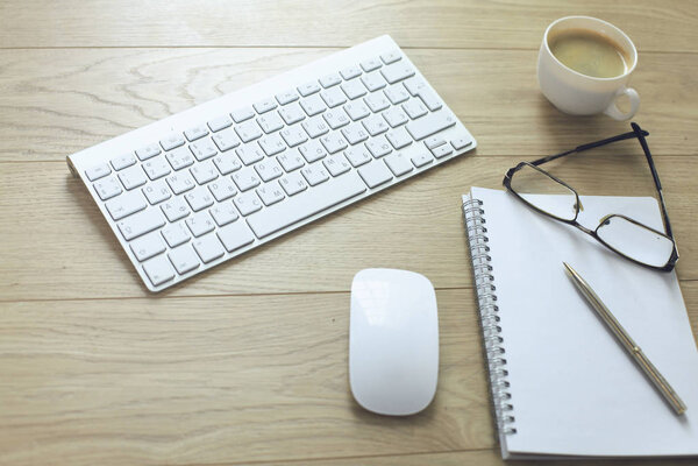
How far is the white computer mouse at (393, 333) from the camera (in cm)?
58.4
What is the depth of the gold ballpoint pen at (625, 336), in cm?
63.4
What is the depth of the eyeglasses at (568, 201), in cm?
72.7
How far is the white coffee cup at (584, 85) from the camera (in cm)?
79.1
